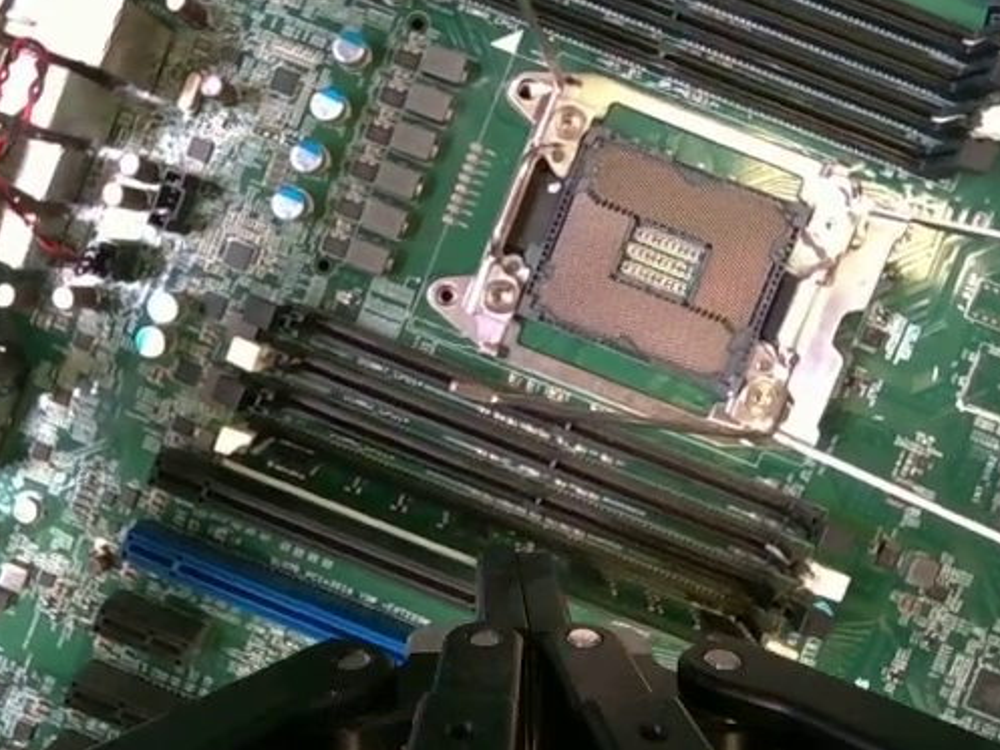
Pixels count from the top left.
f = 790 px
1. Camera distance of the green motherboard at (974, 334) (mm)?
200 mm
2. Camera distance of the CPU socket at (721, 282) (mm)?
200 mm
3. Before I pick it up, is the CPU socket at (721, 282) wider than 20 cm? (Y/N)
N
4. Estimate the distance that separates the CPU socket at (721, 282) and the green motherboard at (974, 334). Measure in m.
0.066 m
